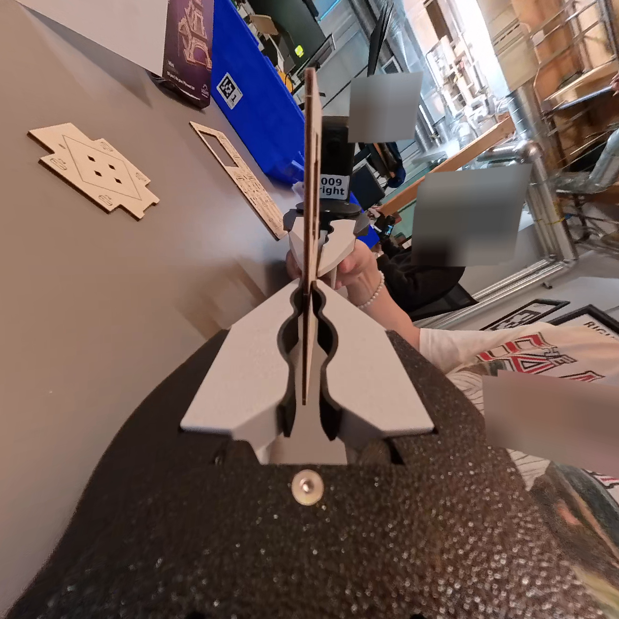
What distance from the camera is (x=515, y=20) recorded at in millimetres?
2538

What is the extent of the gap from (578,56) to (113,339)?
4.93 metres

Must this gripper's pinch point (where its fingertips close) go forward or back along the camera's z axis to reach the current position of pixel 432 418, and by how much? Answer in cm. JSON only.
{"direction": "back", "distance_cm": 8.6}

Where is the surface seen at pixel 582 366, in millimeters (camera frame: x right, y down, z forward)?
(335, 70, 318)

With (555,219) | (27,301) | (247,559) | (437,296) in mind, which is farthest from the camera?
(555,219)

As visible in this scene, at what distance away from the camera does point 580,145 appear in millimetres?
3226

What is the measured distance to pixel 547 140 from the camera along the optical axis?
2976mm

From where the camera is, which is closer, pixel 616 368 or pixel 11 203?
pixel 11 203

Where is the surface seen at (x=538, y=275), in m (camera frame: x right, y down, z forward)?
(2.965, -0.440, 3.361)

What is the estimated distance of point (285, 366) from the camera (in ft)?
0.27

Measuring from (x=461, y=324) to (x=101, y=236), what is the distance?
4.22m

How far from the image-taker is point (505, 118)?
3.41 meters

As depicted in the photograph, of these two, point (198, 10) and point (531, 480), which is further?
point (198, 10)

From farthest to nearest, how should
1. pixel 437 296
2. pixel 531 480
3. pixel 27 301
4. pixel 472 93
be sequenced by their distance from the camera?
1. pixel 472 93
2. pixel 437 296
3. pixel 531 480
4. pixel 27 301

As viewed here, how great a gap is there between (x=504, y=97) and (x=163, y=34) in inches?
160.29

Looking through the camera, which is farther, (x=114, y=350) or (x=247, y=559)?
(x=114, y=350)

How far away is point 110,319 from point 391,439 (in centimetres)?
12.7

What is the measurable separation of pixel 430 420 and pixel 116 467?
0.07 metres

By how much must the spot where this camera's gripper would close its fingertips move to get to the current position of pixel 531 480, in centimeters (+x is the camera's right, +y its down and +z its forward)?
(21.8, 18.2, 10.3)

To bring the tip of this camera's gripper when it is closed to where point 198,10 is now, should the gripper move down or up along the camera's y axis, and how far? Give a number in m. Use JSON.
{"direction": "up", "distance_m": 0.324}

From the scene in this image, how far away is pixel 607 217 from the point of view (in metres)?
2.92

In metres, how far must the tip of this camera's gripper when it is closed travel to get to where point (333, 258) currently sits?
0.07

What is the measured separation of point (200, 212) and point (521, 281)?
4344 mm

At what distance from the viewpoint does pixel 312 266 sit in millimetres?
143

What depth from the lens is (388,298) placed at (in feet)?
1.41

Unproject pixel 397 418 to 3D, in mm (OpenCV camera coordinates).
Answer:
(23, 28, 67)

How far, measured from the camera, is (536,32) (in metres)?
2.73
